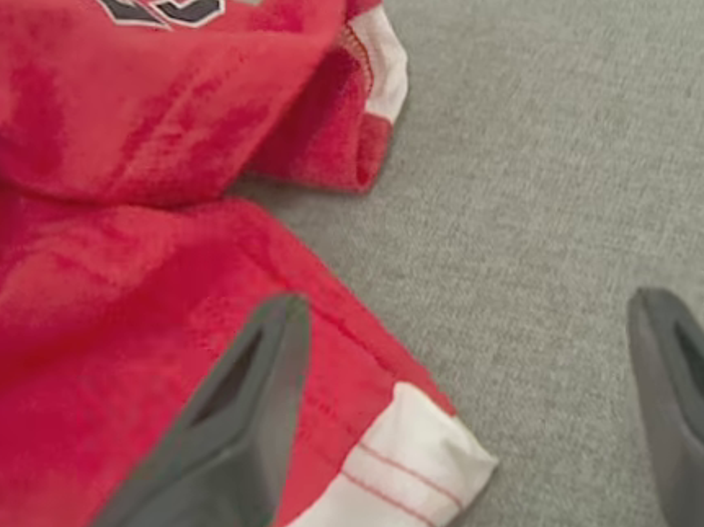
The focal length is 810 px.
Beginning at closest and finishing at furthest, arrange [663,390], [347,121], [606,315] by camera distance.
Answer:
[663,390], [606,315], [347,121]

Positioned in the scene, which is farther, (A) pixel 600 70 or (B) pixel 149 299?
(A) pixel 600 70

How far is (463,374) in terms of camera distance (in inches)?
5.54

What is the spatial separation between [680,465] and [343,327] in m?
0.080

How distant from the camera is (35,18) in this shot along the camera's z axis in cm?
17.2

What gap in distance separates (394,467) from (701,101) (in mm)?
115

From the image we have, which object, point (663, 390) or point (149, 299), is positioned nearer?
point (663, 390)

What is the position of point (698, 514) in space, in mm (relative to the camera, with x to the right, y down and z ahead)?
(35, 26, 77)

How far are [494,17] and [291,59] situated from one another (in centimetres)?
7.9

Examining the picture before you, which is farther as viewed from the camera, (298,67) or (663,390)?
(298,67)

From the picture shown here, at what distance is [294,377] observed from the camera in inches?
4.09

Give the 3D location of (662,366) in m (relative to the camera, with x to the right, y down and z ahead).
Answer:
(0.037, 0.012, 0.090)

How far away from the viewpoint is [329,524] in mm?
124

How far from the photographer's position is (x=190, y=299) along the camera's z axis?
0.532ft

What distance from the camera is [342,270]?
0.165 m

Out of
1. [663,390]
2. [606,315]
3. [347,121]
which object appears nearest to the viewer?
[663,390]

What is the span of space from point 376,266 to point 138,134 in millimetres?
53

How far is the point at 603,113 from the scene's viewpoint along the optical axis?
18.3 cm

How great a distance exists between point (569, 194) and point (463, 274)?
0.102ft

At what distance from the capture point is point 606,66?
0.196 m

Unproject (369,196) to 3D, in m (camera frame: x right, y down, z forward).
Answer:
(0.005, -0.015, 0.178)

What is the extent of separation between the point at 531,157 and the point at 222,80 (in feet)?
0.218

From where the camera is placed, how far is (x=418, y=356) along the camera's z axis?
0.146 m
